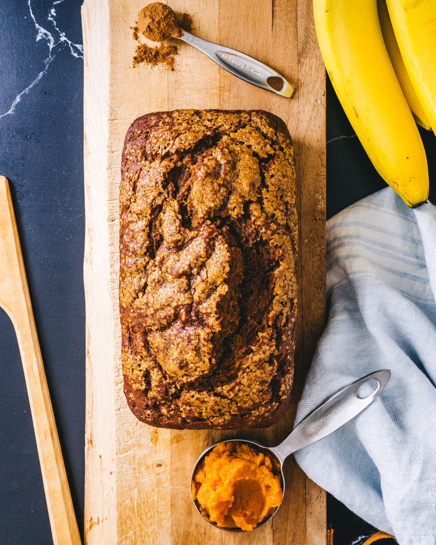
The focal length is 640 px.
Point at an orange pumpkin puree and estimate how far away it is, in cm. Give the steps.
Position in the image: (236, 486)
Edges: (201, 463), (272, 510)
Span in the image = √((272 − 201)² + (510 − 463)²) = 85 px
True span ≈ 5.8 cm
Distance from the camera = focal length × true span ÷ span in the image = 640 × 5.8 ÷ 85 = 43.7 cm
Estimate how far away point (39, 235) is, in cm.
50.7
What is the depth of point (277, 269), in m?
0.415
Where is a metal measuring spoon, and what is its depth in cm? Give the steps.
Position in the image: (313, 427)
Edges: (197, 510), (390, 373)
Span in the image = √((390 − 197)² + (510 − 373)²) = 237 px
True span ≈ 16.7 cm
Distance from the camera = focal length × true span ÷ span in the image = 640 × 16.7 ÷ 237 = 45.1 cm
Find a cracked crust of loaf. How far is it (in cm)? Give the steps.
Position in the image: (209, 269)
Edges: (209, 110), (209, 426)
Span in the image = 426 − 110 = 316 px
True span ≈ 20.4 cm
Distance from the camera = focal length × true span ÷ span in the image = 640 × 20.4 ÷ 316 = 41.3 cm
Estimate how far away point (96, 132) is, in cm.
47.4
